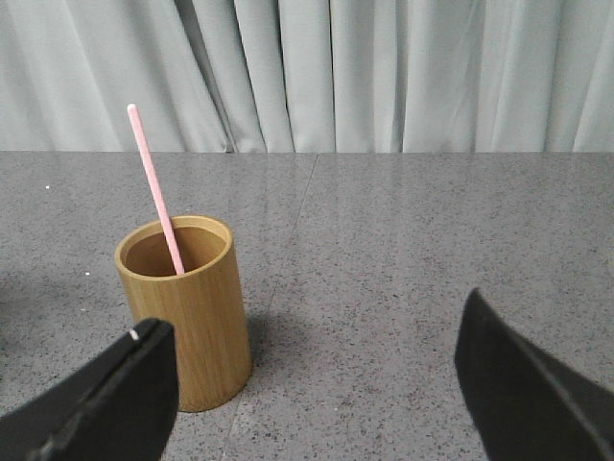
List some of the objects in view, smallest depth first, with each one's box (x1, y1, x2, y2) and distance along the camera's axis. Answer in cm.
brown cup: [115, 215, 251, 412]; 32.0 cm
pink straw: [127, 104, 185, 275]; 34.9 cm
white curtain: [0, 0, 614, 152]; 74.5 cm

